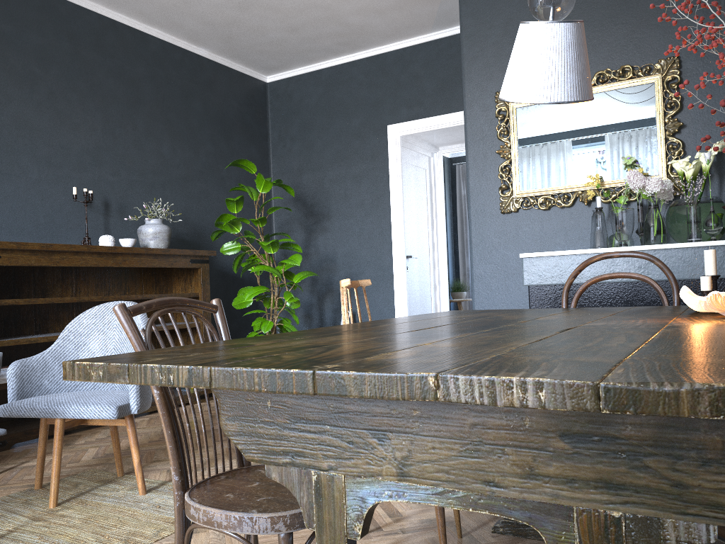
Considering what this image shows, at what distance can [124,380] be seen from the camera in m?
0.91

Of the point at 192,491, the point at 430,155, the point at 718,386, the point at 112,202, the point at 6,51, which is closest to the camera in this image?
the point at 718,386

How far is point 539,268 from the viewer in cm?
326

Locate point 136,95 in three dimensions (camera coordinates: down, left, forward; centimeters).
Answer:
(-147, 177, 493)

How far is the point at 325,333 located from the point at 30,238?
137 inches

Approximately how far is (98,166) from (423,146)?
299cm

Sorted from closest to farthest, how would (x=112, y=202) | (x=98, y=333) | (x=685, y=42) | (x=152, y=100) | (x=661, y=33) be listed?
(x=685, y=42)
(x=98, y=333)
(x=661, y=33)
(x=112, y=202)
(x=152, y=100)

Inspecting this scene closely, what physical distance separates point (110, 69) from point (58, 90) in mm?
516

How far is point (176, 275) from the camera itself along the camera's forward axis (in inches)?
200

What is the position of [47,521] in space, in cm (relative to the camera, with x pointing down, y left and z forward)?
(89, 117, 234)

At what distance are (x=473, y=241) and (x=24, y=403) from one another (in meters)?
2.70

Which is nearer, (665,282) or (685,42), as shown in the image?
(685,42)

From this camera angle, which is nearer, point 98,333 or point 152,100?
point 98,333

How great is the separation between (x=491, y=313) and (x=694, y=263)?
1.46 metres

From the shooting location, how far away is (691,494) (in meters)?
0.70

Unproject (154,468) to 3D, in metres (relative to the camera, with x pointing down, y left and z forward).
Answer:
(0.90, 1.00, 3.01)

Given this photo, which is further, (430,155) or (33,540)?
(430,155)

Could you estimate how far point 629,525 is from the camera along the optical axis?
0.74 m

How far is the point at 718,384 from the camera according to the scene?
1.76 ft

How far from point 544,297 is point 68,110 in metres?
3.47

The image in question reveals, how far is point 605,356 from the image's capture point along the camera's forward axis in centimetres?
76

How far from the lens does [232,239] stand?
5.81m

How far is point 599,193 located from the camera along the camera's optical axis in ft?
12.0
